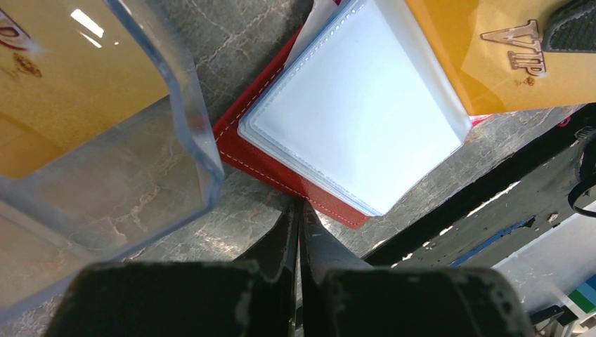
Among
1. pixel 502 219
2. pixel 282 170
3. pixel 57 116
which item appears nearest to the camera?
pixel 57 116

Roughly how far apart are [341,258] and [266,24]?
0.243 feet

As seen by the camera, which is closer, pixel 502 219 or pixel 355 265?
pixel 355 265

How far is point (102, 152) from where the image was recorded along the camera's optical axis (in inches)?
4.04

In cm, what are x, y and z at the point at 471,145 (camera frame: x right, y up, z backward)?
(9.5, 1.4, -17.0)

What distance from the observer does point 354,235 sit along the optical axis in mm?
186

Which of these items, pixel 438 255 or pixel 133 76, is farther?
pixel 438 255

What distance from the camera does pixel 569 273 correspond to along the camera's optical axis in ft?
1.360

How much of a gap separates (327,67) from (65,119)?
0.076 m

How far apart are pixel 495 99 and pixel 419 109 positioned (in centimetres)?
3.1

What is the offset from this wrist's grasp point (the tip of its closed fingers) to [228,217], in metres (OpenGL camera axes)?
(-0.032, -0.004, 0.008)

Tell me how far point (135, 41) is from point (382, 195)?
0.384ft

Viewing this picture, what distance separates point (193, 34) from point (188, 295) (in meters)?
0.083

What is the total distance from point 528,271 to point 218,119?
1.289ft

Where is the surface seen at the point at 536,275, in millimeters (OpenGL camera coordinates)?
(284, -128, -366)

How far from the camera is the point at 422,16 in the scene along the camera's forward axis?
0.106 m

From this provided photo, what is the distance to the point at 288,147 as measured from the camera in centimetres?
11.3

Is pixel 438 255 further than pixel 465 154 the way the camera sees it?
Yes

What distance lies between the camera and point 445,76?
0.124m

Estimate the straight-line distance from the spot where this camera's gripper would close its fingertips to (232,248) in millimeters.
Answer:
41

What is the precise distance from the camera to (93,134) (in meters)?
0.079

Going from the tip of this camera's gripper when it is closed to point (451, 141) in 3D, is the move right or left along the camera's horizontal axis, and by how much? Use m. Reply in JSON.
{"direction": "right", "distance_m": 0.072}

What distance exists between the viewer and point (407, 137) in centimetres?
13.2

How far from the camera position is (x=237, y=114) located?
4.22 inches

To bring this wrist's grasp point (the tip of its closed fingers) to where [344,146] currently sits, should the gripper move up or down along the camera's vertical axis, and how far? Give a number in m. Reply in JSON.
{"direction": "up", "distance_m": 0.028}

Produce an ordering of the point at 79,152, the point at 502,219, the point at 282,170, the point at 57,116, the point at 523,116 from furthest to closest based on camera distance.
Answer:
the point at 502,219 > the point at 523,116 > the point at 282,170 > the point at 79,152 > the point at 57,116

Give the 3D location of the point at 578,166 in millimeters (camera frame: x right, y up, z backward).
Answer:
(209, 2, -229)
